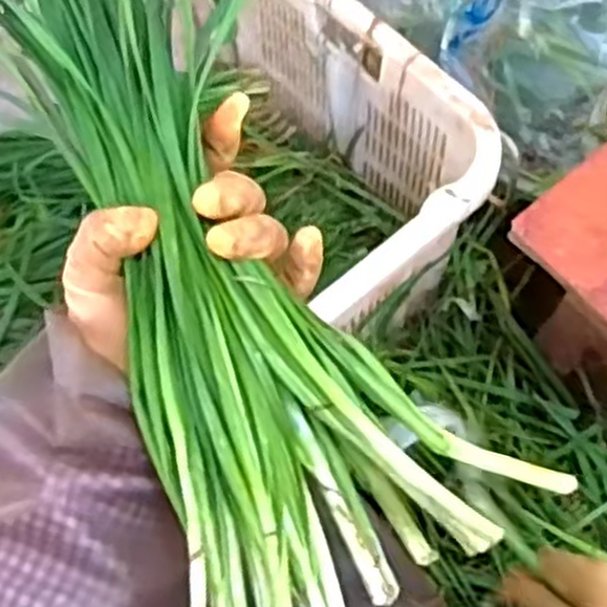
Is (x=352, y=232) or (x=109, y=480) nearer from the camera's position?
(x=109, y=480)

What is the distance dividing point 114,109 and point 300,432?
0.182 metres

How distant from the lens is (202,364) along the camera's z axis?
36.8cm

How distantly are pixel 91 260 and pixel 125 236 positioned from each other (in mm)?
24

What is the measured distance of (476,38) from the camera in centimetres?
83.1

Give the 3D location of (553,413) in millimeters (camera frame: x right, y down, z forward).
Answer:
(234, 103, 765)

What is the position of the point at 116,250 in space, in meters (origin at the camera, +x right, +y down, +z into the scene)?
(-0.085, -0.025, 0.386)

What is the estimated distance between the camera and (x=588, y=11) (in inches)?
29.81

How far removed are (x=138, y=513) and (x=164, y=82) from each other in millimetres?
207

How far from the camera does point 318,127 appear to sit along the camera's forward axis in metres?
0.971

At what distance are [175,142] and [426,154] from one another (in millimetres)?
474

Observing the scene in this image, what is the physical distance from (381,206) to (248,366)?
612 millimetres

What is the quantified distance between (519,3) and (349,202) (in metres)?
0.286

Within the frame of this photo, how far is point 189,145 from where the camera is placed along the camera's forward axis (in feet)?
1.322

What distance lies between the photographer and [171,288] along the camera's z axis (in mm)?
375

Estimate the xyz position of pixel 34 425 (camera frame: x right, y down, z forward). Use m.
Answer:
(-0.121, 0.054, 0.388)

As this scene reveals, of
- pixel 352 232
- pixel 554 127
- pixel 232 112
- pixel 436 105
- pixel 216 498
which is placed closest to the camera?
pixel 216 498

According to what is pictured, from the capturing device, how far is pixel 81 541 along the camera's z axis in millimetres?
377

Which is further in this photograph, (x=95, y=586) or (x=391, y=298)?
(x=391, y=298)

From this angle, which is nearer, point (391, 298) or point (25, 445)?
point (25, 445)

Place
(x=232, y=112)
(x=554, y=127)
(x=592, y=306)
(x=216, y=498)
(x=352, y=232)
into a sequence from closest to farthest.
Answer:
(x=216, y=498) < (x=232, y=112) < (x=592, y=306) < (x=554, y=127) < (x=352, y=232)

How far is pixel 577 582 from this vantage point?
1.574ft

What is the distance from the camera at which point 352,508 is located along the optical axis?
385 millimetres
